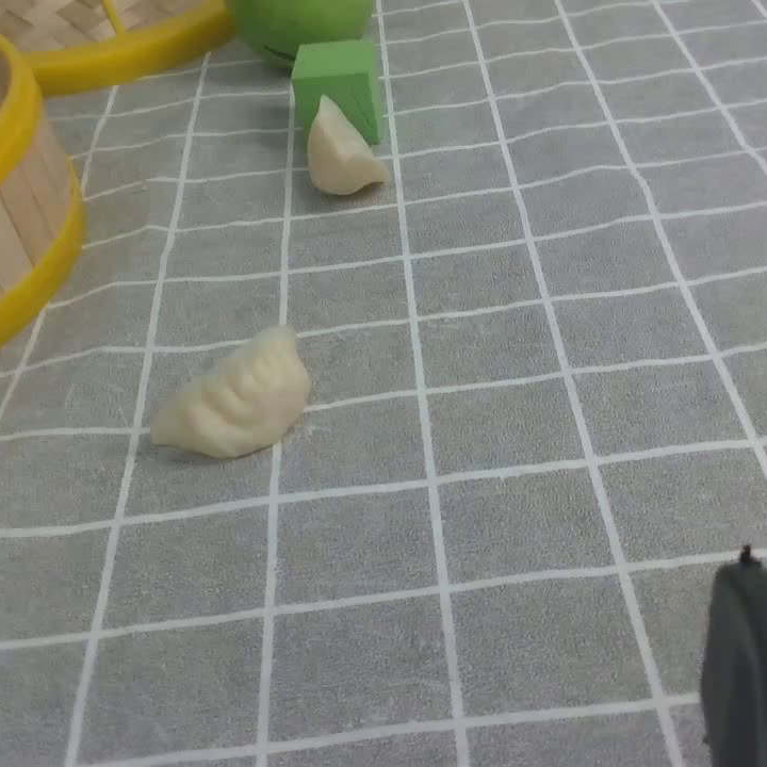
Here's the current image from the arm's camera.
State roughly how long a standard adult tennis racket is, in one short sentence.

A standard adult tennis racket is about 69 centimetres long.

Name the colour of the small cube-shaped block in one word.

Green

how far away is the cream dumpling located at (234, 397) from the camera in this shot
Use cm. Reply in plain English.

The depth at the cream dumpling located at (234, 397) is 30.0 cm.

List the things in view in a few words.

Two dumplings, a block, a round green object, yellow-rimmed steamer-like items, a checked cloth, a dark gripper part

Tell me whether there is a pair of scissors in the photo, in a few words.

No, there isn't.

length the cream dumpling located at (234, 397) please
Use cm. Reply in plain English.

At full length, the cream dumpling located at (234, 397) measures close to 4.8 cm.

